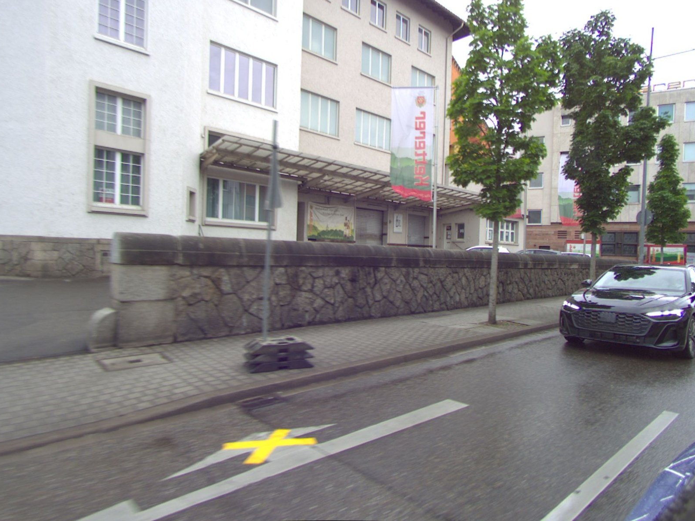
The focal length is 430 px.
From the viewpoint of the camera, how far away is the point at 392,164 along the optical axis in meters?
11.9

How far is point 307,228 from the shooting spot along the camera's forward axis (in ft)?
78.5

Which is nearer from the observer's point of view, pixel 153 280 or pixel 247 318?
pixel 153 280

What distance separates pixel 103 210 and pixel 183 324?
9474 mm

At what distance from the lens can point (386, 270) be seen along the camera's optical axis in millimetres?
9700

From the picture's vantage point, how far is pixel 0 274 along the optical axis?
12.8 metres

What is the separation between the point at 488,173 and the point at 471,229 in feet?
72.9

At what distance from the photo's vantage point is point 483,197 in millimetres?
9230

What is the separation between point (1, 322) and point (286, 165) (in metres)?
13.5

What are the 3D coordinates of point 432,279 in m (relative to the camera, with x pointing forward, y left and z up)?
(10.83, -2.12, -0.45)

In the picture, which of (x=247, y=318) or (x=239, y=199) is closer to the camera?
(x=247, y=318)

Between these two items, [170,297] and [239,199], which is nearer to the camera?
[170,297]

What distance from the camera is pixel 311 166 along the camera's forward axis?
1984 cm

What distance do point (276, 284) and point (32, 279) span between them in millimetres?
8970

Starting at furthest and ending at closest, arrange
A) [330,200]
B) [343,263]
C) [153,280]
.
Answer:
[330,200] > [343,263] > [153,280]

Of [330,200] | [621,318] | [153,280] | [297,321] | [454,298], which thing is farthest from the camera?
[330,200]

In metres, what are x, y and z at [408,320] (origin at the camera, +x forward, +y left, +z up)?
(9.13, -1.27, -1.22)

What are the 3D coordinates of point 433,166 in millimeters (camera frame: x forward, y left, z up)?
(11966, -2378, 2493)

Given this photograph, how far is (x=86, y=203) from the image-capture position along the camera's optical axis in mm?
13598

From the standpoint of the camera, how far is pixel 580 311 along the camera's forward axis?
24.1 feet

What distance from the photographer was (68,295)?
971cm

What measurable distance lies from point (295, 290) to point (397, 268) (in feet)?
9.63

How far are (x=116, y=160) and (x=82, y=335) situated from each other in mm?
9929
